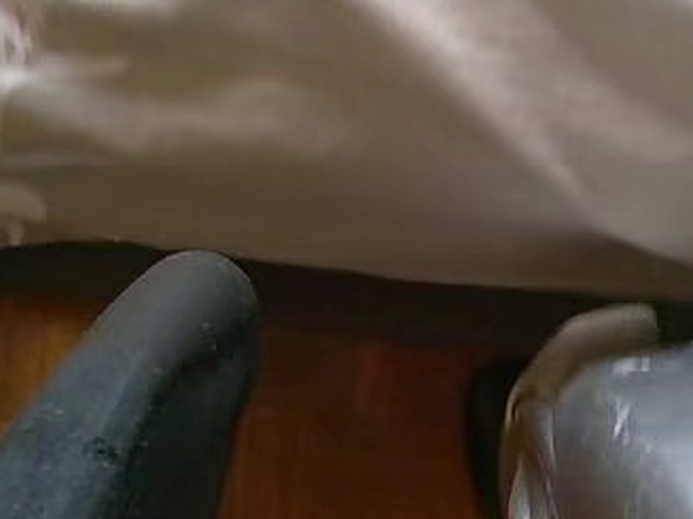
**Question:** How far away from the viewer does the hanging sheet located at x=454, y=11 sit? No need to be exact.
**Answer:** About 18 centimeters.

**Question:** The spot at pixel x=130, y=181 — depth? No need to be exact.
**Answer:** About 22 centimeters.

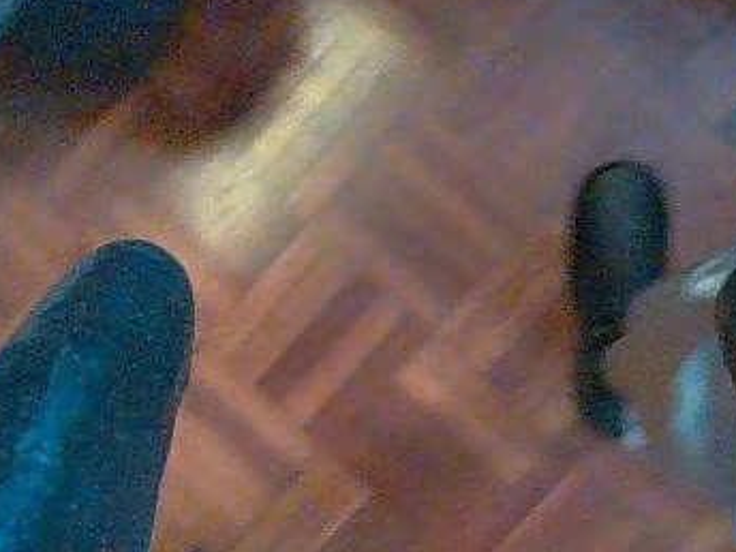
**Question:** How far away from the viewer does the spot at pixel x=336, y=439 sit? No need to be exact.
**Answer:** About 65 centimeters.

**Question:** The parquet floor located at x=411, y=379 — depth? No need to be exact.
**Answer:** About 64 centimeters.

